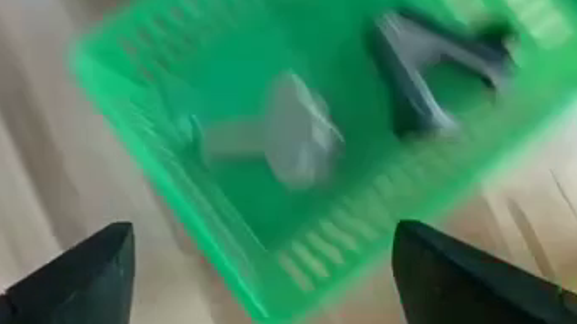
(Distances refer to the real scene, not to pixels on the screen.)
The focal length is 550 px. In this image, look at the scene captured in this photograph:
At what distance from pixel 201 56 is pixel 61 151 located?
0.072m

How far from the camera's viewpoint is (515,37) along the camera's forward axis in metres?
0.214

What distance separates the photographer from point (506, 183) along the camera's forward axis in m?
0.245

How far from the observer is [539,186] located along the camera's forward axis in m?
0.246

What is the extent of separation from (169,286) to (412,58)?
13.5 centimetres

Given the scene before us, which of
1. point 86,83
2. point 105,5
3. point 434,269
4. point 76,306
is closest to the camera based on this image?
point 76,306

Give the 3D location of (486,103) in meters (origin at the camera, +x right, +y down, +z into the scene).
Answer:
(0.079, -0.024, 0.232)

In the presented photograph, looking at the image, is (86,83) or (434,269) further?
(86,83)

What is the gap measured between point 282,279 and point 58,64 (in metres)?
0.130

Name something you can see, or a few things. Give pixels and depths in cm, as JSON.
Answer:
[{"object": "green bin", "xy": [346, 81], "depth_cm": 23.7}]

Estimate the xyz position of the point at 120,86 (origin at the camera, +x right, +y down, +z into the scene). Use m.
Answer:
(-0.061, -0.027, 0.191)

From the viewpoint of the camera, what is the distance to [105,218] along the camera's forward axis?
0.221 meters

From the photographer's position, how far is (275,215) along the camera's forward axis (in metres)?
0.228

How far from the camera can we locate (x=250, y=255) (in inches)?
8.31

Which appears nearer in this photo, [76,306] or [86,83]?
[76,306]

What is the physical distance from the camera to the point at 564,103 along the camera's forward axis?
0.191 meters

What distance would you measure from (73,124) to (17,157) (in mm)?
28

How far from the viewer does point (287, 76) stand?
187 mm
